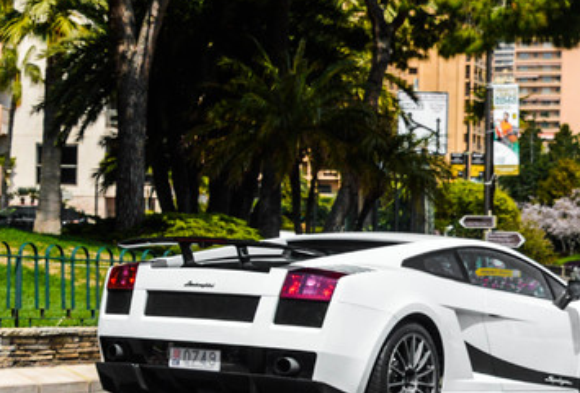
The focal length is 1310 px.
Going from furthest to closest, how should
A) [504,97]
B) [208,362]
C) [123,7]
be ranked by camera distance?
[504,97] → [123,7] → [208,362]

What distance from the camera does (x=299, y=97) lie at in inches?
891

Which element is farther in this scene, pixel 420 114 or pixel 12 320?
pixel 420 114

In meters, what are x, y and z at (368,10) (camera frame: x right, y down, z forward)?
(1.69, -4.00, 28.29)

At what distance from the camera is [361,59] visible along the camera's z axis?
32753 mm

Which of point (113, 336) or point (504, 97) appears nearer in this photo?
point (113, 336)

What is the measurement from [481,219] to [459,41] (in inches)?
153

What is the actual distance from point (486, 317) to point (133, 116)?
534 inches

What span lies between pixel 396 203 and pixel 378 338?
19.1 metres

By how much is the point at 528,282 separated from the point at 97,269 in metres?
5.17

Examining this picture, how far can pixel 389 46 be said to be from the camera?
28.2m

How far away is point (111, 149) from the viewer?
30.6 meters

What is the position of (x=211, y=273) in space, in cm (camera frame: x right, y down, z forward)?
(-50, 49, 834)

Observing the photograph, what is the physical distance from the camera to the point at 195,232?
64.4 ft

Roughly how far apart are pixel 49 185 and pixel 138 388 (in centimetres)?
3385

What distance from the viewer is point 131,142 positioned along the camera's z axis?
21.9 metres

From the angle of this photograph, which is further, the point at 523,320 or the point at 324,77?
the point at 324,77

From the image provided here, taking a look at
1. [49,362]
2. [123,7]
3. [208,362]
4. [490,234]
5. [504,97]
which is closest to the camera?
[208,362]

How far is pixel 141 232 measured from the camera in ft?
66.6

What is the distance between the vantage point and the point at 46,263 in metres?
12.7

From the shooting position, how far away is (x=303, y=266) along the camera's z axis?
8.10 meters

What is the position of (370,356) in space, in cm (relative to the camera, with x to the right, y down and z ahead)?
(49, 98, 797)

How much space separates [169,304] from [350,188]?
17.5 metres
